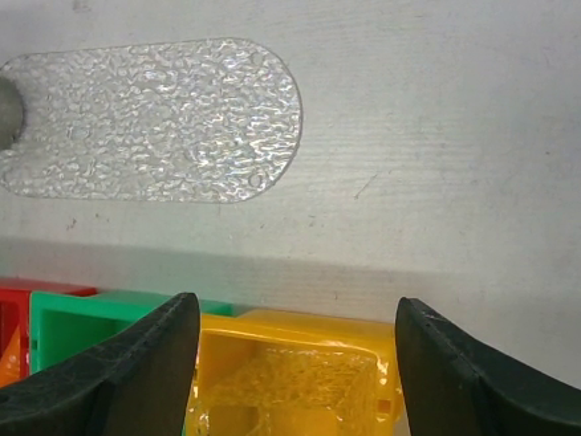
Quick one: depth of the spot at <329, 330> in centimetres? Just the number.
28.8
quick q: the spot at <215, 432> under 20 cm from the cam?
No
Determine whether the spot at <395, 251> is located at a distance greater than 10 cm from the camera.
Yes
I want to know how far the spot at <495, 66> is from the camera. Use centimetres. Just the number.
31.6
